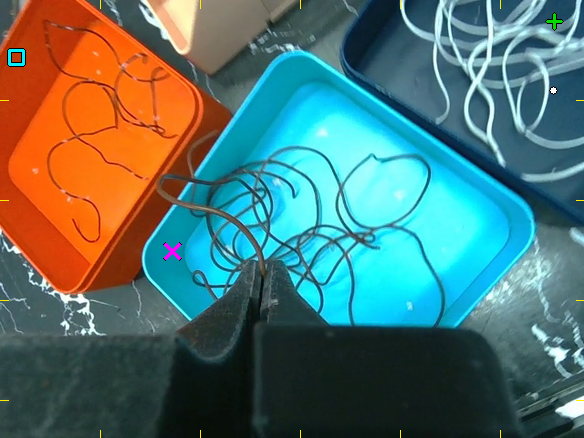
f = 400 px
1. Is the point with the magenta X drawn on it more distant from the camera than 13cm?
yes
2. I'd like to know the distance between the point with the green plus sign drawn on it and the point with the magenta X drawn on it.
approx. 30.3cm
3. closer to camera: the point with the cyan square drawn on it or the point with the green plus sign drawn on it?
the point with the green plus sign drawn on it
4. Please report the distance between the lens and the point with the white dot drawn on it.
approx. 25.3cm
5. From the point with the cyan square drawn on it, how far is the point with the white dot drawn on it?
approx. 40.5cm
